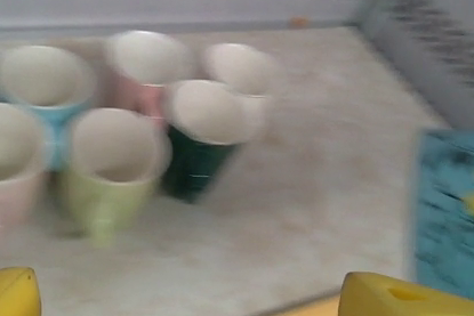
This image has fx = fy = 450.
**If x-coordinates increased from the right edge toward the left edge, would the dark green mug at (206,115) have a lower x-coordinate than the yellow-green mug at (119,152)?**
yes

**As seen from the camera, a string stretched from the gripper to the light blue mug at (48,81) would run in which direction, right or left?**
left

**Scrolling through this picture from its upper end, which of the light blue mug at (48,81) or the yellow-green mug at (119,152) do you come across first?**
the light blue mug

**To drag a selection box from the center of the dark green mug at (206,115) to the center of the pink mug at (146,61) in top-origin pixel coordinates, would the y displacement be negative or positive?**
negative

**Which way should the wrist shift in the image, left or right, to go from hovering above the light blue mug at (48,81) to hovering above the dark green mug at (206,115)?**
right

